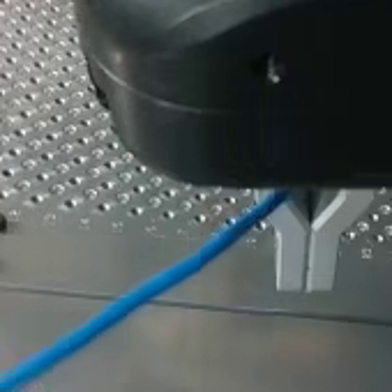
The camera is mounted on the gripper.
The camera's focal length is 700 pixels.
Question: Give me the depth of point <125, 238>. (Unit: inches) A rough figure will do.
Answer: It's 17 inches away.

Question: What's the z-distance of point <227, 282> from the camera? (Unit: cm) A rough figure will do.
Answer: It's about 41 centimetres away.

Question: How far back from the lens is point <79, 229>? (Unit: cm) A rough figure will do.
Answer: It's about 42 centimetres away.

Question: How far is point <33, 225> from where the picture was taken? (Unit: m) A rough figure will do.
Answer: 0.42 metres or so.

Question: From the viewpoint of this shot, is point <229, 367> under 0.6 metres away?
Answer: Yes.

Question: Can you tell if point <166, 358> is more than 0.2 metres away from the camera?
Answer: Yes.

